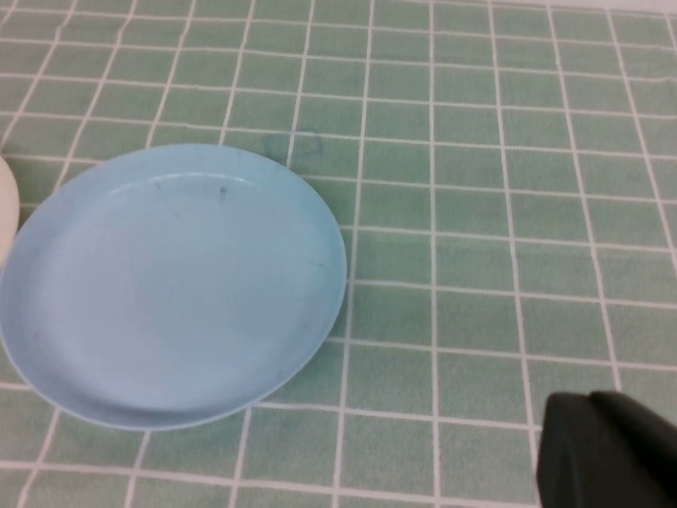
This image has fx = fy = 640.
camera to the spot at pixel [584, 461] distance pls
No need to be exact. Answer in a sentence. The distance between the camera and the spot at pixel [584, 461] comes out to 9cm.
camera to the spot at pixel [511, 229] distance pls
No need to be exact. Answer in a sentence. The distance between the camera and the spot at pixel [511, 229] comes out to 41cm.
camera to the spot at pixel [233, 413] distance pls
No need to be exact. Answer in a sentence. The distance between the camera and the spot at pixel [233, 413] comes out to 31cm.
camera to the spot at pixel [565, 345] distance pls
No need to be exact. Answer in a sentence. The distance between the camera and the spot at pixel [565, 345] comes out to 36cm.
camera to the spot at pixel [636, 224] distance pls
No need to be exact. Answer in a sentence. The distance between the camera and the spot at pixel [636, 224] comes out to 42cm.
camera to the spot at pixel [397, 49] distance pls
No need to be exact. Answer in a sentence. The distance between the camera and the spot at pixel [397, 49] comes out to 51cm.
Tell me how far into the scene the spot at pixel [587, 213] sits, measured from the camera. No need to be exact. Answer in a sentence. Judging by eye, the spot at pixel [587, 213] is 42cm from the camera.
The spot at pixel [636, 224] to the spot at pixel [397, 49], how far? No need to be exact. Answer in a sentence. The actual distance between the spot at pixel [636, 224] and the spot at pixel [397, 49] is close to 23cm.
